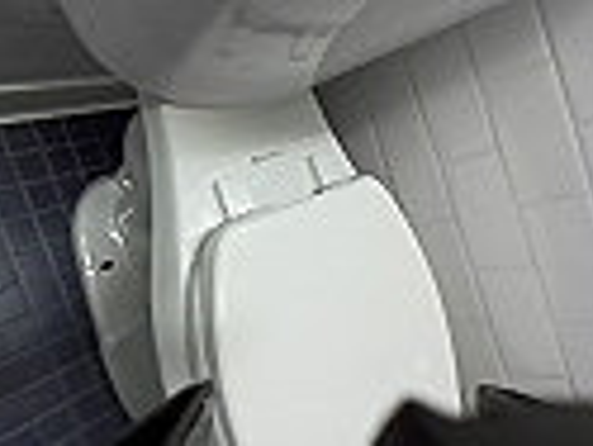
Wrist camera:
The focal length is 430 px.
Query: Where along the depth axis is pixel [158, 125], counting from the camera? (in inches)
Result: 16.1
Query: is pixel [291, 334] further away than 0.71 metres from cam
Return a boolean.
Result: False
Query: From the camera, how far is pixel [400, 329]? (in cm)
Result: 52.2
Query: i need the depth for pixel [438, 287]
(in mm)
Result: 663
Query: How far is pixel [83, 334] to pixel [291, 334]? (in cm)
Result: 46.7
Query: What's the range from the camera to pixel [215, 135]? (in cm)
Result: 44.0
